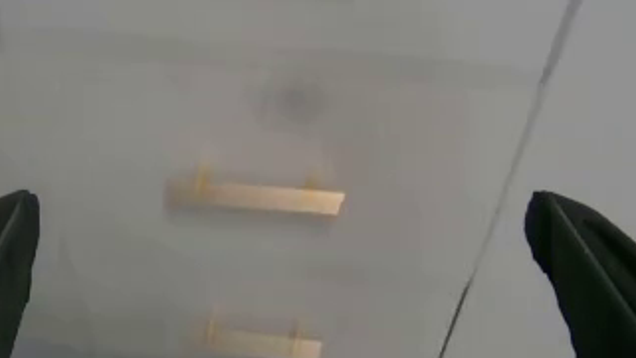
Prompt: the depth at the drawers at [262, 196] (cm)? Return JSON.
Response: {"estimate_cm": 55.6}

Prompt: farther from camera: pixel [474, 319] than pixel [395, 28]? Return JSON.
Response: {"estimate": true}

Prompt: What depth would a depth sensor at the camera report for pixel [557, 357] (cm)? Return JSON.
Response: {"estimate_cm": 69.6}

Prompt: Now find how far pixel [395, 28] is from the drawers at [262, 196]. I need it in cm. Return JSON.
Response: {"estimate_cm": 18.2}

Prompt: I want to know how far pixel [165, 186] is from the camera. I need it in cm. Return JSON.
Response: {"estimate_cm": 56.4}

